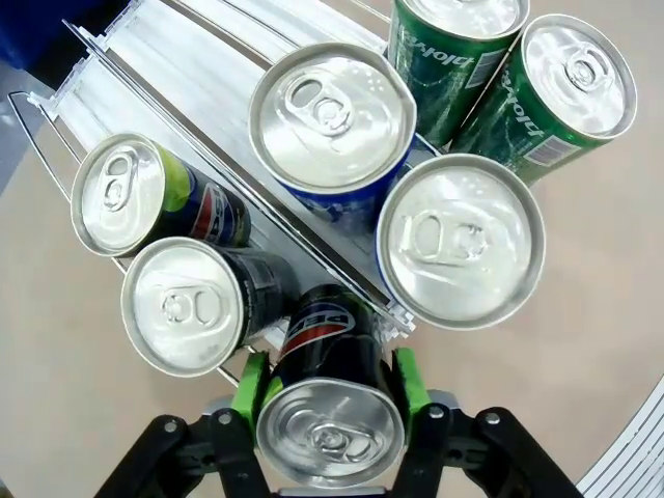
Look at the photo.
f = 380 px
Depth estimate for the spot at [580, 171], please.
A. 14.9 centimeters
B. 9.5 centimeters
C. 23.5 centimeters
C. 23.5 centimeters
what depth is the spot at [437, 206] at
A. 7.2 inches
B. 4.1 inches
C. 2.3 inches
B. 4.1 inches
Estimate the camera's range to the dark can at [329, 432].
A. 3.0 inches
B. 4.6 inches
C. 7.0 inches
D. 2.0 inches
B. 4.6 inches
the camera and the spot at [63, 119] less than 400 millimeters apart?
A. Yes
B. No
A. Yes
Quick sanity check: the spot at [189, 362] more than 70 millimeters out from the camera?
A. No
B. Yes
B. Yes
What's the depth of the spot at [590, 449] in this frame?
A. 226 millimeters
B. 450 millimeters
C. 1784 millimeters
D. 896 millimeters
A. 226 millimeters
